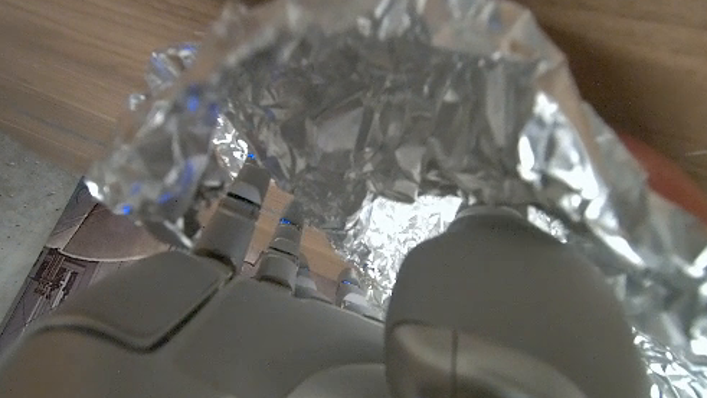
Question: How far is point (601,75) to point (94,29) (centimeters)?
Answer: 25.5 centimeters.

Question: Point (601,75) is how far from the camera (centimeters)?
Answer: 10.9 centimeters.

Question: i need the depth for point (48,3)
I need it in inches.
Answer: 7.5 inches.

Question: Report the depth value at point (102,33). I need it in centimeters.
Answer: 19.4 centimeters.

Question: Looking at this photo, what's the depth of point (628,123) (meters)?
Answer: 0.118 meters.

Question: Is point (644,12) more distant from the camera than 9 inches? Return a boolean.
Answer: False

